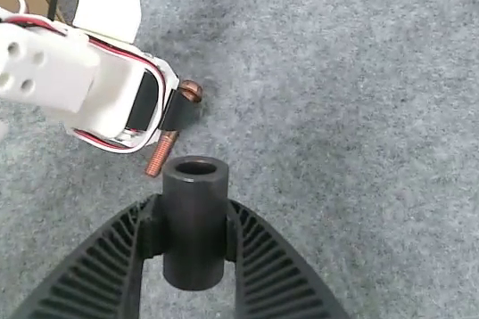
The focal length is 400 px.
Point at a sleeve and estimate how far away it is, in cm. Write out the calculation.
Location: (193, 241)
Opposite edges: (195, 156), (195, 290)
Size in the image = 290 - 156 = 134 px
Real size: about 4.2 cm
Depth = focal length * real size / size in the image = 400 * 4.2 / 134 = 12.5 cm
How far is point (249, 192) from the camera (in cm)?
27.6
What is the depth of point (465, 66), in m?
0.299
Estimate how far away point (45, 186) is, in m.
0.290
